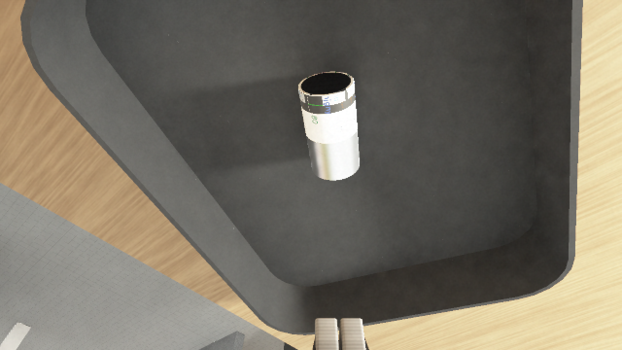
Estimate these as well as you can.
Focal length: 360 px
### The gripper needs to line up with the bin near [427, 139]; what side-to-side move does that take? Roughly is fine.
Right by 7 cm.

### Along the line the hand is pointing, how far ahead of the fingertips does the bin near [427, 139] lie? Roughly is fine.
About 15 cm.

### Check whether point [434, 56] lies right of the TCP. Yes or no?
Yes.

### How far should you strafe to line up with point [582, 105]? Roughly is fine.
Right by 17 cm.

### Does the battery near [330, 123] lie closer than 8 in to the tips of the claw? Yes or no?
Yes.

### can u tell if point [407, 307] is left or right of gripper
Right.

